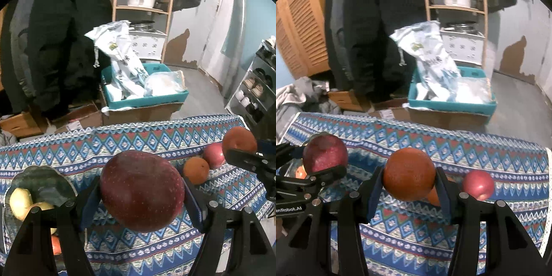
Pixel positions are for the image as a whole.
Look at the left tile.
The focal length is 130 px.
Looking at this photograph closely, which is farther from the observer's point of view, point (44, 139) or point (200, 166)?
point (44, 139)

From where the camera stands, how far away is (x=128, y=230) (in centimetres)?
20.3

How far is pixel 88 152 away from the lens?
287mm

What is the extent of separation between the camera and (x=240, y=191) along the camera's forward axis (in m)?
0.278

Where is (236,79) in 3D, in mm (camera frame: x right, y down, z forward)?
(1073, -656, 1010)

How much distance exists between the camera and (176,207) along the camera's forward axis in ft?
0.253

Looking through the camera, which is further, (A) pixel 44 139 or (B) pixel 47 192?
(A) pixel 44 139

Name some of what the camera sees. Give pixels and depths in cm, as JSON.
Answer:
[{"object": "dark plate", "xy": [42, 184], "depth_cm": 23.4}, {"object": "desk", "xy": [120, 144], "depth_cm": 31.1}, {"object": "dark red apple", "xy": [141, 191], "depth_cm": 7.5}]

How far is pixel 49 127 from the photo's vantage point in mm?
748

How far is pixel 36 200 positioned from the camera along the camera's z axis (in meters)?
0.215

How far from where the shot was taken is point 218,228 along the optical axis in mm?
46

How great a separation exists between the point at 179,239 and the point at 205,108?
43.97 inches

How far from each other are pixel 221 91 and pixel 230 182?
1.405 meters

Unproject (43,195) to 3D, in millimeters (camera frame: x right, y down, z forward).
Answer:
(-224, 133, 226)

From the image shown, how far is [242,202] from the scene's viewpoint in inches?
9.96

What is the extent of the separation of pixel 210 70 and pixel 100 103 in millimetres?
1589

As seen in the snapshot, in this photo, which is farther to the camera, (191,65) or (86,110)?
(191,65)

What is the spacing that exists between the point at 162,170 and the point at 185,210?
0.232 meters
